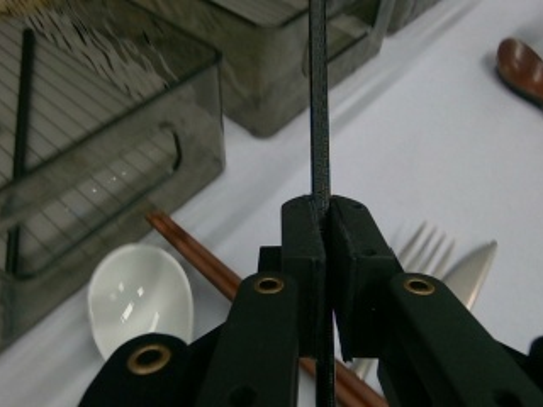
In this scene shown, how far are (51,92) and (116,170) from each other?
8.8 cm

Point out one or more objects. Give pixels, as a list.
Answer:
- black chopstick (316, 102)

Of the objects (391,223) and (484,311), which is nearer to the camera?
(484,311)

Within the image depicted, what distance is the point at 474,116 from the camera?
0.27 metres

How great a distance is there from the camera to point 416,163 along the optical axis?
0.767 feet

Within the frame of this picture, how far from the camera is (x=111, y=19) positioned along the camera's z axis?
207 mm

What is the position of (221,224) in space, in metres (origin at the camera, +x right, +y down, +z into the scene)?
(-0.027, 0.011, 0.200)

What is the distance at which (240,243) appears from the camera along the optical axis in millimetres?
194

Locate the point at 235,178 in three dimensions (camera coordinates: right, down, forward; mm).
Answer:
(-21, -15, 219)

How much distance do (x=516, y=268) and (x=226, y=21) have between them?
0.661 feet

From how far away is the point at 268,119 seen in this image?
225 millimetres

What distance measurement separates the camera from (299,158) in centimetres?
23.1

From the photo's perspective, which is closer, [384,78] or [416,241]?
[416,241]

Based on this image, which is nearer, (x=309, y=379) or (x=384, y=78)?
(x=309, y=379)

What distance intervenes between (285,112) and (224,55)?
5.2 centimetres

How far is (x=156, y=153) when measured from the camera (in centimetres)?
22.6

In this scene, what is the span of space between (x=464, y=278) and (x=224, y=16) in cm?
18.1

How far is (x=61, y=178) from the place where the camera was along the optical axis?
130mm
